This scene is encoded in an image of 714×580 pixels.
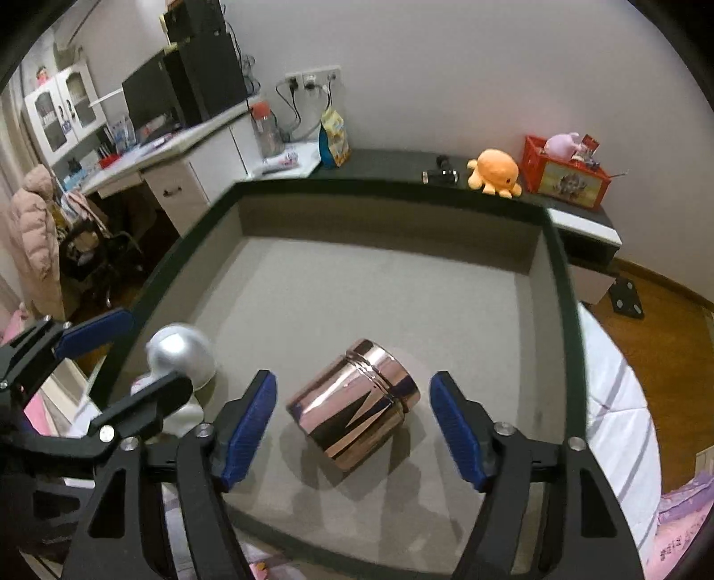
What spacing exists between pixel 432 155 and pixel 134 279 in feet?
6.060

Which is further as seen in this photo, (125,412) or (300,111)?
(300,111)

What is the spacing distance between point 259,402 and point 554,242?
0.621 ft

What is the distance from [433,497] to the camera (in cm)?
11.3

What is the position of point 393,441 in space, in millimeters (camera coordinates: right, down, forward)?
(23, 73, 136)

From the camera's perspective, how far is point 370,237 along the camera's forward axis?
22.3 cm

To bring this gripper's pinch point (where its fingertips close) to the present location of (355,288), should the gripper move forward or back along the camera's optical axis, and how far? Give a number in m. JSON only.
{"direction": "forward", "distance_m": 0.072}

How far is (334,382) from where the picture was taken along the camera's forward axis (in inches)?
4.56

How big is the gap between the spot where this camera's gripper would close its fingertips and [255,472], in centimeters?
8.3

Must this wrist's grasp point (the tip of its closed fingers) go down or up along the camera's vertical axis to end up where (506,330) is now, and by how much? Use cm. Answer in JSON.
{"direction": "up", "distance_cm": 2.0}

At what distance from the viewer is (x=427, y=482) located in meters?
0.119

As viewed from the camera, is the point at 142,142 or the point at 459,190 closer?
the point at 459,190

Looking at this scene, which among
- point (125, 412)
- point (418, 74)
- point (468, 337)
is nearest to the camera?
point (125, 412)

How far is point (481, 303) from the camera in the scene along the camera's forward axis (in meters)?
0.180

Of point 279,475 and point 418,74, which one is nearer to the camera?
point 279,475

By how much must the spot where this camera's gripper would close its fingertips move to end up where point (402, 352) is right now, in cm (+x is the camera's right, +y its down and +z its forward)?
(3.1, -0.8, 3.8)

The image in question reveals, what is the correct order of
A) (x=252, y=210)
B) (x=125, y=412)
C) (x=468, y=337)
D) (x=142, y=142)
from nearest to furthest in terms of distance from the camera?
(x=125, y=412), (x=468, y=337), (x=252, y=210), (x=142, y=142)

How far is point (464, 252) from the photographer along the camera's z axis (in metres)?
0.202

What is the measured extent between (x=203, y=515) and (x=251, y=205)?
25.0 centimetres

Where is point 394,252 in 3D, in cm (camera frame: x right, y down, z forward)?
(3.5, -4.3, 21.7)

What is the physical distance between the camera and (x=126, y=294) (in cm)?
131.6

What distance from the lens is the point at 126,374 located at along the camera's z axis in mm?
145

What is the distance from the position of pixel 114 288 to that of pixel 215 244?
6.042ft

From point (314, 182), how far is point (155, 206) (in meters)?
2.372

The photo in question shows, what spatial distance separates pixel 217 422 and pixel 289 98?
1236 millimetres

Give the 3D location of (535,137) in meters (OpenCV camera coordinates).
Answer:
(0.696, -0.637, 0.720)

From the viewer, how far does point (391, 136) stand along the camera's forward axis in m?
0.956
